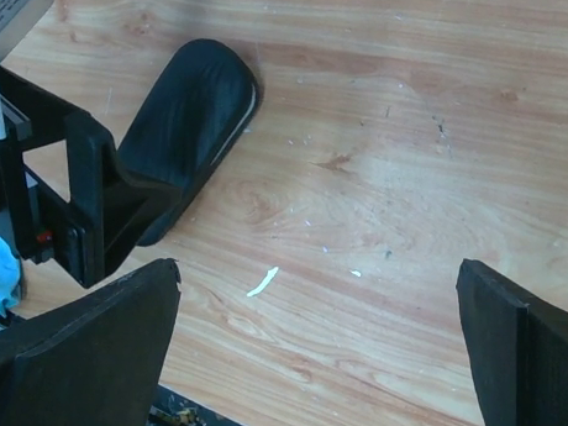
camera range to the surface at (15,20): 218 millimeters
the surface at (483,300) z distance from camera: 121 millimeters
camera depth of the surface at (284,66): 351 millimeters
